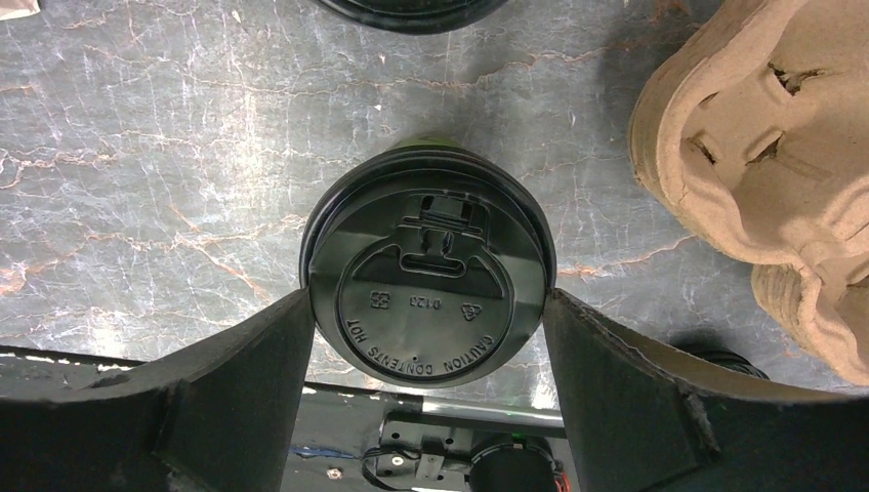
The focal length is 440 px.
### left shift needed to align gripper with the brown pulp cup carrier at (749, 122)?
No.

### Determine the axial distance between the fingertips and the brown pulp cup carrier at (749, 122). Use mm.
~100mm.

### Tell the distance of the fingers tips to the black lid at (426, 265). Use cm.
~1.4cm.

